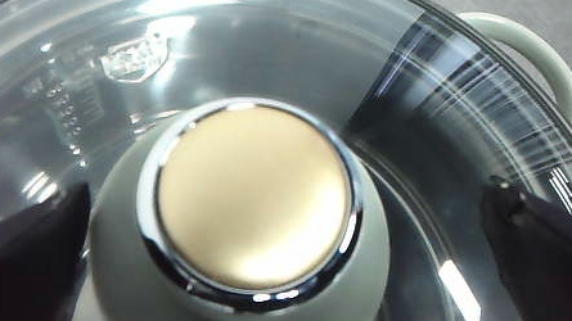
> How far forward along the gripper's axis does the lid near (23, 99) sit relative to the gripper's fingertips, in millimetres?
72
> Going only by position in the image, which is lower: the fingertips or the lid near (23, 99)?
The fingertips
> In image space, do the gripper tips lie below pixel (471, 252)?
No
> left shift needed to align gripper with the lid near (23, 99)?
Yes
